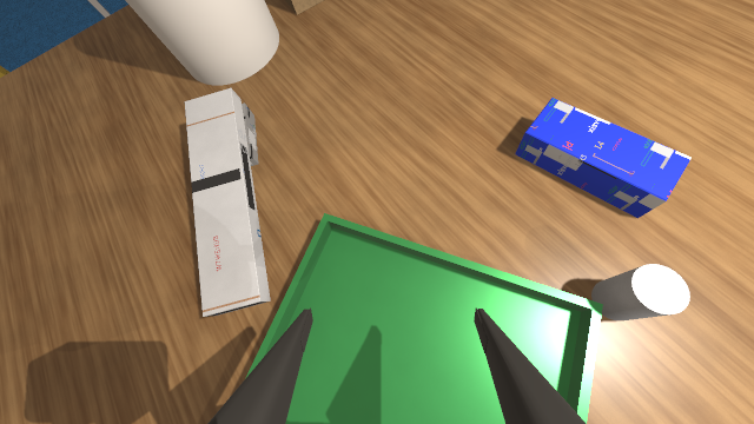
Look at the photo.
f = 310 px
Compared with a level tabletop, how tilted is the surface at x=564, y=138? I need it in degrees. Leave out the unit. 0
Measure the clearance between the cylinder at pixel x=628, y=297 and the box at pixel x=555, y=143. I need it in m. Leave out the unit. 0.06
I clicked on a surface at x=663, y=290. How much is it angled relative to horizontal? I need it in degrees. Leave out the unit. 0
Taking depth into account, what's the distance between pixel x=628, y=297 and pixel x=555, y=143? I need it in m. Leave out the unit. 0.13
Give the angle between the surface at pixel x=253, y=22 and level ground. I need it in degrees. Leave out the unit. 89
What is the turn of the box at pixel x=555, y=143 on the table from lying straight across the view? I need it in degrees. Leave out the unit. 40
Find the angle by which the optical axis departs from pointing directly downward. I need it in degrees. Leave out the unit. 25
